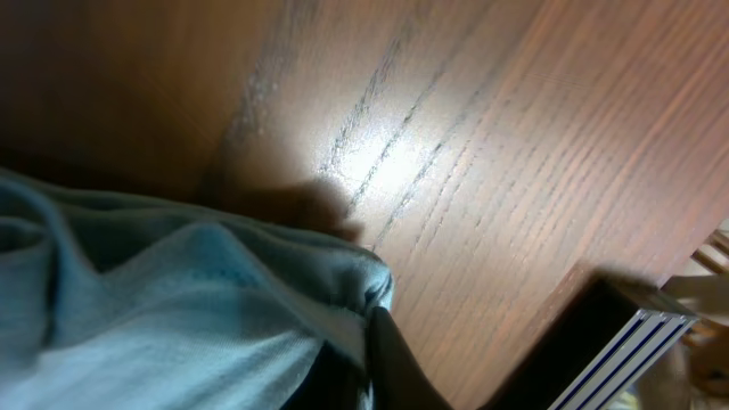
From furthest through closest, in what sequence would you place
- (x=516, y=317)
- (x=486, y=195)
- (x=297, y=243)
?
(x=516, y=317) → (x=486, y=195) → (x=297, y=243)

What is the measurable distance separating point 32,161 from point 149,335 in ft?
0.15

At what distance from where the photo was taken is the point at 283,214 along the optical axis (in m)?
0.10

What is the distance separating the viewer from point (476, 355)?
16.6cm

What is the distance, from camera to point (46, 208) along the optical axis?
7.2 centimetres

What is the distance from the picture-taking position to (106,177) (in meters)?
0.08

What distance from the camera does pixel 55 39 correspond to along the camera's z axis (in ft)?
0.21

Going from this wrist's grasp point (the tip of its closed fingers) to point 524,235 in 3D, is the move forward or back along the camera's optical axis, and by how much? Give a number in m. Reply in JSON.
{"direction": "forward", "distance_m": 0.040}

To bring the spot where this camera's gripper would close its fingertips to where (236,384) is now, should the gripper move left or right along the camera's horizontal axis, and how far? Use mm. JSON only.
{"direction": "left", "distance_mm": 36}

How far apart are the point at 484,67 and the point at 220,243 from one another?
0.08 meters

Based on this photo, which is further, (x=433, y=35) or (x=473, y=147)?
(x=473, y=147)

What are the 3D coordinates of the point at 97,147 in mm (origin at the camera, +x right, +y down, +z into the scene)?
(-54, -11, 74)

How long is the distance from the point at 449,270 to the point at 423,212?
0.098 feet

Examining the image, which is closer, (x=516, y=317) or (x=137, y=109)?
(x=137, y=109)

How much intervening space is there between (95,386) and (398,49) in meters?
0.12

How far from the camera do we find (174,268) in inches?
3.30

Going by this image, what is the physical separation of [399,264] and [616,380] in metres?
0.15

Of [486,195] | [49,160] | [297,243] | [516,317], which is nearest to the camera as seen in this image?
[49,160]

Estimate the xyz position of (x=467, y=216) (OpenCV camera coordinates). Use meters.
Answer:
(0.034, 0.004, 0.120)

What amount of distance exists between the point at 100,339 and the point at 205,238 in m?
0.04

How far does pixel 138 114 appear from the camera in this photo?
0.242ft

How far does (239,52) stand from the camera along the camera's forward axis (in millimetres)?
74

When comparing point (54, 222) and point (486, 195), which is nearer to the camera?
point (54, 222)

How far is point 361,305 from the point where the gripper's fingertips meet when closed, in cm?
1.5

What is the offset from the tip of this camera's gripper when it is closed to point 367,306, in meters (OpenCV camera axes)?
(0.002, -0.004, 0.016)

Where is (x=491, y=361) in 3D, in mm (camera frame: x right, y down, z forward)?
(62, 75, 174)

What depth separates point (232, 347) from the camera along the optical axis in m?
0.10
